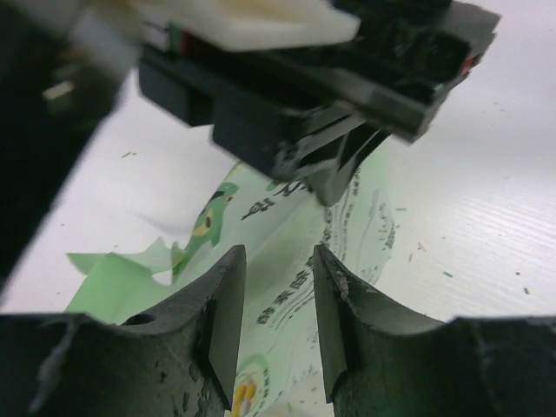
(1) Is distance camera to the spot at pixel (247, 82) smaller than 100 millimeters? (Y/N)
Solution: Y.
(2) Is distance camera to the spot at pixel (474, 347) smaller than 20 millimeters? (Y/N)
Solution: N.
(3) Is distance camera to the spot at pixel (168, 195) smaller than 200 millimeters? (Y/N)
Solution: N.
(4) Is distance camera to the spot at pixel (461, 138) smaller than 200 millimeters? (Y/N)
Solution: N.
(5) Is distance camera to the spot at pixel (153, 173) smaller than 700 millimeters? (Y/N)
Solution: Y.
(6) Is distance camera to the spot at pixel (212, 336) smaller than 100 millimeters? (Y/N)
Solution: Y.
